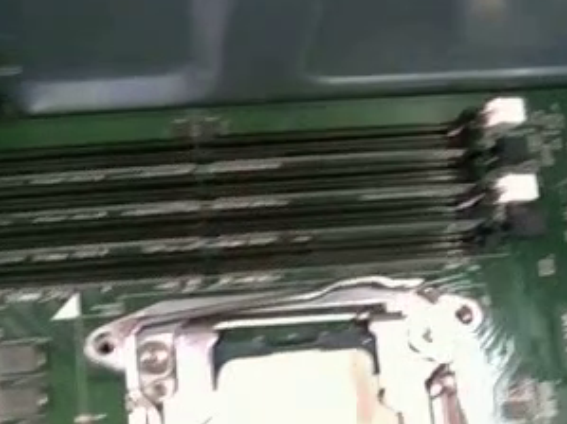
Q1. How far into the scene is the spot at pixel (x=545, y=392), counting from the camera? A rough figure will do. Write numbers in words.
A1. Twenty centimetres

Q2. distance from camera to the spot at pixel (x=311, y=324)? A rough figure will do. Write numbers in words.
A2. Nineteen centimetres

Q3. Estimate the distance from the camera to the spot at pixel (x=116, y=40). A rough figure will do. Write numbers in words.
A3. Eighteen centimetres

